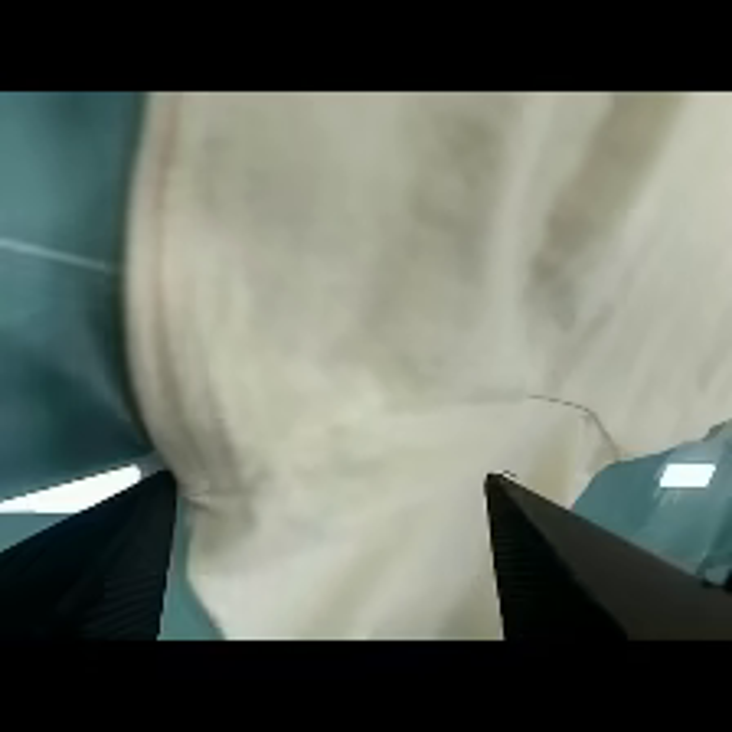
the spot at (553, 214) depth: 22.8 centimetres
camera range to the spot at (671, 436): 38.3 centimetres
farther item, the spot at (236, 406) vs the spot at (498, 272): the spot at (498, 272)
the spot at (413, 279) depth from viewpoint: 20.1 centimetres
